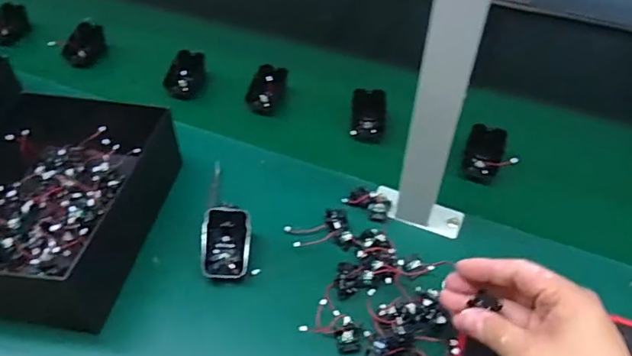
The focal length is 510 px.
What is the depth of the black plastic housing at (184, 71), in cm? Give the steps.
Edge pixels: (184, 49), (184, 100)
Physical size ≈ 7.2 cm
Size in the image = 100 − 49 = 51 px
Depth = focal length × physical size / size in the image = 510 × 7.2 / 51 = 72.0 cm
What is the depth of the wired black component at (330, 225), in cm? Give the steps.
Edge pixels: (283, 230), (351, 232)
Physical size ≈ 7.5 cm
Size in the image = √((351 − 283)² + (232 − 230)²) = 68 px
Depth = focal length × physical size / size in the image = 510 × 7.5 / 68 = 56.2 cm
